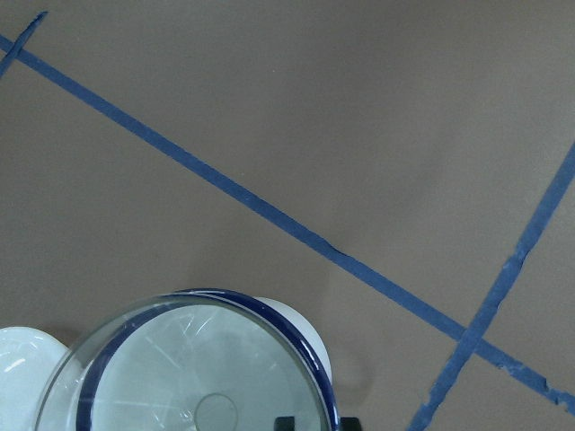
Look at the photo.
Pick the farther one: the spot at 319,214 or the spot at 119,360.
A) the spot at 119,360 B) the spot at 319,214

B)

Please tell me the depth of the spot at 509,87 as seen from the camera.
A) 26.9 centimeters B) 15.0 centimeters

A)

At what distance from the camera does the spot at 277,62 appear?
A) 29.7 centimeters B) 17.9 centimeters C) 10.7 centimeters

A)

